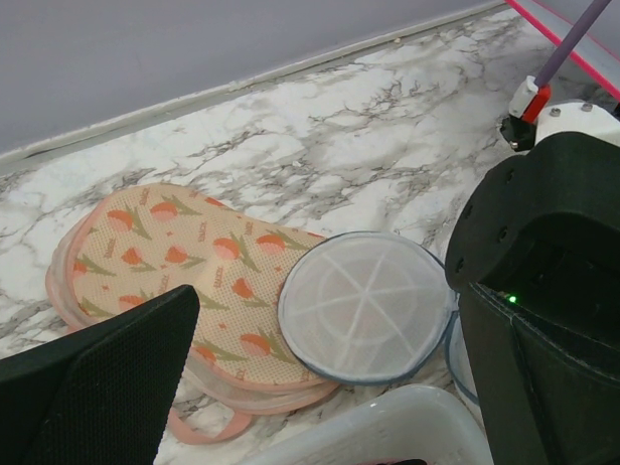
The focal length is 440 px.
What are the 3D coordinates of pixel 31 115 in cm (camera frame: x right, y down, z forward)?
(-32.9, -13.9, 54.8)

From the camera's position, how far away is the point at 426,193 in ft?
1.679

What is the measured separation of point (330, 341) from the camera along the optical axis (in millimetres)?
382

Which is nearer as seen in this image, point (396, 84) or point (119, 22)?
point (119, 22)

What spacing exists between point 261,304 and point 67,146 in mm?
342

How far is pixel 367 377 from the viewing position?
0.354 m

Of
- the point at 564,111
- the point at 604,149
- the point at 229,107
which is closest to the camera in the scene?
the point at 604,149

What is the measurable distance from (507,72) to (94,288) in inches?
24.03

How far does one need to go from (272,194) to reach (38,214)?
0.258m

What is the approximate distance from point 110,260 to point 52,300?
0.059 metres

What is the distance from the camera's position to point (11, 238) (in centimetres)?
49.4

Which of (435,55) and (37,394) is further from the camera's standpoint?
(435,55)

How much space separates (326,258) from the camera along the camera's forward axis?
16.84 inches

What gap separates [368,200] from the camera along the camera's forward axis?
20.00 inches

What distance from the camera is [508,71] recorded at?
631 mm

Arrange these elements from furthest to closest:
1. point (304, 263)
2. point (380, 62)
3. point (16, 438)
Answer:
point (380, 62), point (304, 263), point (16, 438)

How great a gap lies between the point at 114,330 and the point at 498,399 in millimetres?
96

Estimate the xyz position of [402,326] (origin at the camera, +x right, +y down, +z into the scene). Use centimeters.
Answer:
(8.0, 8.2, 37.1)

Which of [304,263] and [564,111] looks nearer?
[564,111]

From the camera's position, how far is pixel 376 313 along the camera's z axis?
1.254 feet

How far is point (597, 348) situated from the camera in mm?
83

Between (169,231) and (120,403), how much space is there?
37.3 centimetres

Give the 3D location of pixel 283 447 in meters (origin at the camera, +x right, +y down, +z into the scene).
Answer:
(-0.016, 0.136, 0.276)
